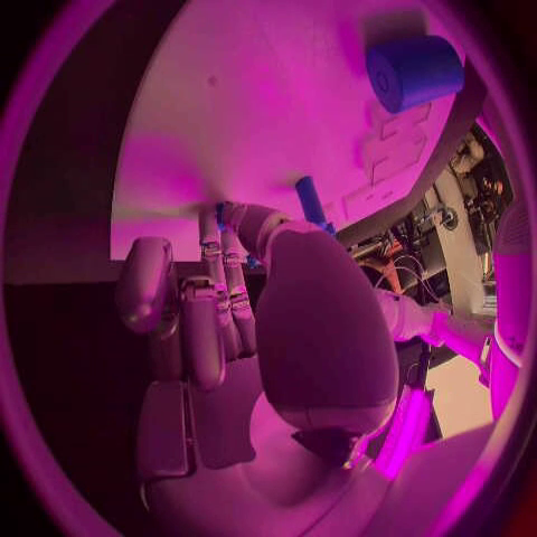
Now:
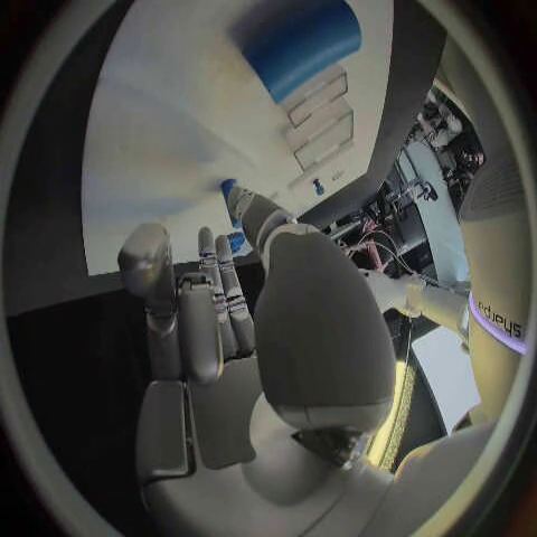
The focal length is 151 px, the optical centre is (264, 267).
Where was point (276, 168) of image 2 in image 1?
[344, 177]
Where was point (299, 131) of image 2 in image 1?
[383, 145]
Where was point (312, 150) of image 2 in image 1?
[386, 166]
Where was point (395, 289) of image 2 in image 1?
[422, 316]
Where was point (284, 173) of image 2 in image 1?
[348, 185]
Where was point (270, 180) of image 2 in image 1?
[334, 189]
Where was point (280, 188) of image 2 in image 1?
[336, 199]
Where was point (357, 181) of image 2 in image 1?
[396, 203]
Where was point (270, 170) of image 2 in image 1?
[338, 178]
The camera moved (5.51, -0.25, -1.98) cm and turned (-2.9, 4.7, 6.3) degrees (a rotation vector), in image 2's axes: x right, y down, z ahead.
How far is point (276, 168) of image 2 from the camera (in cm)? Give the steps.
In image 1: (344, 177)
Lens distortion: too large to triangulate
Depth by eye ≈ 16.9 cm
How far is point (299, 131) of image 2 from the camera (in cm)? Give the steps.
In image 1: (383, 145)
Lens distortion: too large to triangulate
Depth by eye ≈ 11.6 cm
